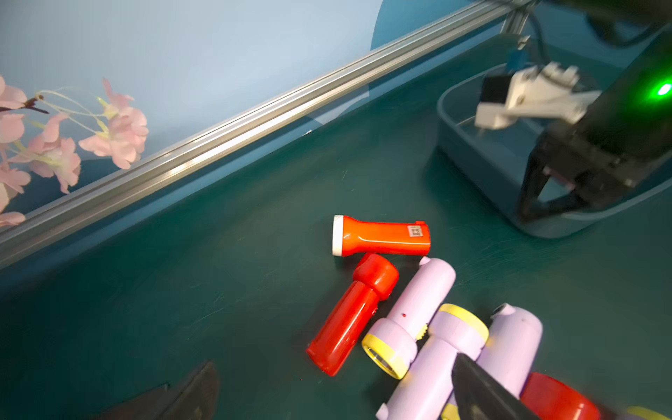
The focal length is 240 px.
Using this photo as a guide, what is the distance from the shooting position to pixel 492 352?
0.686ft

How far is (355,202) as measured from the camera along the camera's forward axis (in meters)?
0.34

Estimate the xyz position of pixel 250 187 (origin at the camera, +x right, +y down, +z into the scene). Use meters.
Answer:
(-0.133, -0.051, 0.381)

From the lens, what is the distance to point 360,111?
45.5 cm

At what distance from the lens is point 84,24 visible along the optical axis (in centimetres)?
23.8

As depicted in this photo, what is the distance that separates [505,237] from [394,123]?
25.2cm

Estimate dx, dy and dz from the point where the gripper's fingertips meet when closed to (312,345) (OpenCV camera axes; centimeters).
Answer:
(-1.9, 6.0, 12.9)

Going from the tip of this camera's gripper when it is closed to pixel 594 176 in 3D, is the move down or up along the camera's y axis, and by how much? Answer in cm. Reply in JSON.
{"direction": "up", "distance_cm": 8.1}

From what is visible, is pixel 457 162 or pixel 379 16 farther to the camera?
pixel 379 16

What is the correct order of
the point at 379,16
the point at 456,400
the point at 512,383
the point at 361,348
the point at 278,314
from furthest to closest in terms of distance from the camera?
the point at 379,16 → the point at 278,314 → the point at 361,348 → the point at 512,383 → the point at 456,400

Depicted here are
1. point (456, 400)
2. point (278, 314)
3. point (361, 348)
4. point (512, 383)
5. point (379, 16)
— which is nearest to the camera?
point (456, 400)

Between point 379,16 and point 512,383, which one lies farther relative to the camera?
point 379,16

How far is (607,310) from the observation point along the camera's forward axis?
9.63 inches

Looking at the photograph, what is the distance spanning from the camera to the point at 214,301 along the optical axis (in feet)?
0.95

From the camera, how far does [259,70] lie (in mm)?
349

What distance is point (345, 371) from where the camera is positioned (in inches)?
9.48

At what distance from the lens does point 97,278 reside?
322 mm

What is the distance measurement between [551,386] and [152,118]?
0.51 meters

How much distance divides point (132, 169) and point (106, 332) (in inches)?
7.53

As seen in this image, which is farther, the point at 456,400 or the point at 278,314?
the point at 278,314

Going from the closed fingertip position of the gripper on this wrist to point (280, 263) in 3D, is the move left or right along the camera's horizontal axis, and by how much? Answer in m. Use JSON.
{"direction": "left", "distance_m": 0.067}

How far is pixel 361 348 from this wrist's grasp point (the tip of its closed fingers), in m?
0.17

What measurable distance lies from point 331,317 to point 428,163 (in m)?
0.27

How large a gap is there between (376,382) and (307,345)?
7.7cm

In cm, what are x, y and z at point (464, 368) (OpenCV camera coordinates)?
(4.7, 4.8, 8.2)

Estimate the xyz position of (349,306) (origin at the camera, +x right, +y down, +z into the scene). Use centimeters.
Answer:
(1.8, 8.0, 23.6)

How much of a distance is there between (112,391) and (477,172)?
0.49m
